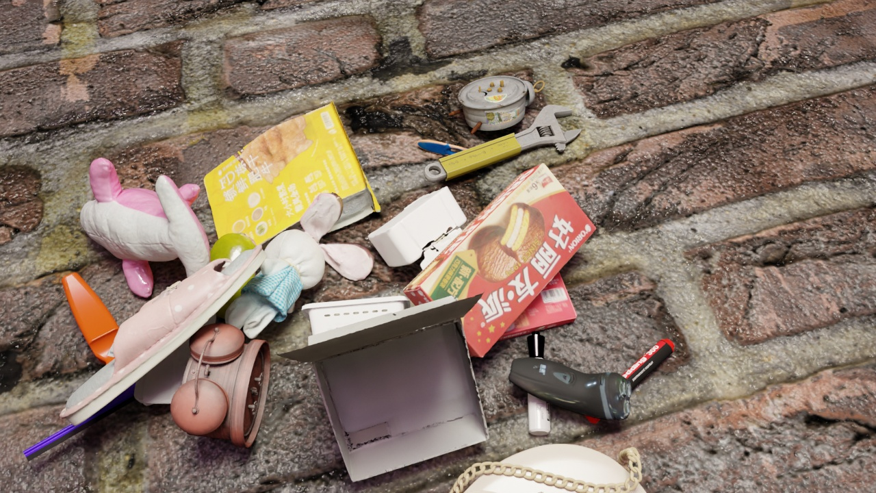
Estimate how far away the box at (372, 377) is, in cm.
59.0
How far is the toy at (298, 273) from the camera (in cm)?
79.1
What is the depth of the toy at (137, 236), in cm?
80.9
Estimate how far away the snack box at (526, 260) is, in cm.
77.1
